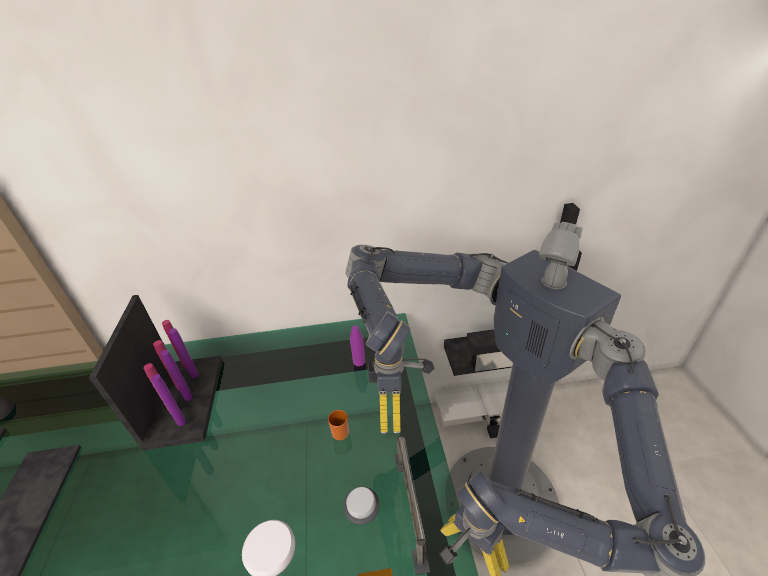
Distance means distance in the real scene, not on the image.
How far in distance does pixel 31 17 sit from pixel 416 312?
1.705m

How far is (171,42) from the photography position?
1.262 m

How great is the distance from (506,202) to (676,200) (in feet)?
2.650

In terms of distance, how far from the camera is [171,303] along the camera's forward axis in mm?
1833

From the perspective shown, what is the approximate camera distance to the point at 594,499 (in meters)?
2.049

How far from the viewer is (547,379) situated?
1282 mm

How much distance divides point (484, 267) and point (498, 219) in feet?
1.759

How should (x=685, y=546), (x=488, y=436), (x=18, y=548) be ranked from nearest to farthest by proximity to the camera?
(x=685, y=546) < (x=18, y=548) < (x=488, y=436)

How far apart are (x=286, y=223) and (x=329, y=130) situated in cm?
40.8

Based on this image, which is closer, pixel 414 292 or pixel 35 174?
pixel 35 174

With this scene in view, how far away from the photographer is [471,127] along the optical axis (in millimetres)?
1549

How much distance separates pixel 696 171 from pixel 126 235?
2365 mm

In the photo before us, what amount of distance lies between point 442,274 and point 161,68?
42.52 inches

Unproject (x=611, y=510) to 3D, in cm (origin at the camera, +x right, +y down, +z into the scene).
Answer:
(108.9, 106.5, 200.5)

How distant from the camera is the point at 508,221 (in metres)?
1.823

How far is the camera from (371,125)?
1493mm

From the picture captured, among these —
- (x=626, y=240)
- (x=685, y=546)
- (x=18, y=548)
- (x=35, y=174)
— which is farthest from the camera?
(x=626, y=240)

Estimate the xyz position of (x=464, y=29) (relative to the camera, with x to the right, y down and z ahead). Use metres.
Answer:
(0.260, -0.834, 1.352)

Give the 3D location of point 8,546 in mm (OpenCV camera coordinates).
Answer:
(-1125, 775, 1255)

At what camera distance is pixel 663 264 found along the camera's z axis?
2.111 metres

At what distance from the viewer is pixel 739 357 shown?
88.87 inches

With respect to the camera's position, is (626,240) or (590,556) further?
(626,240)

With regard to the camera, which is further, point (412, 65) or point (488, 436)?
point (488, 436)
